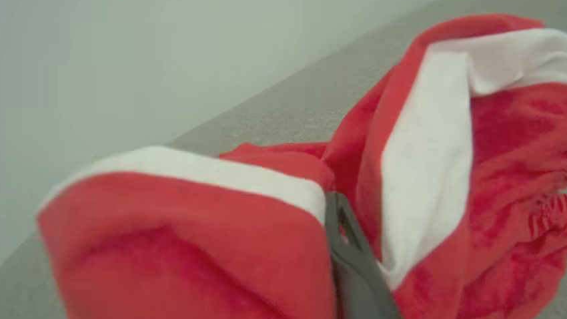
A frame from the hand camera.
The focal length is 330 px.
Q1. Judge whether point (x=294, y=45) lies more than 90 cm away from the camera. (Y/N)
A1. N

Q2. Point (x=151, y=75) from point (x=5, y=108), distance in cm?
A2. 15.5 cm

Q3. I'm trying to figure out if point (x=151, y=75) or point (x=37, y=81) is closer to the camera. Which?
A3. point (x=37, y=81)

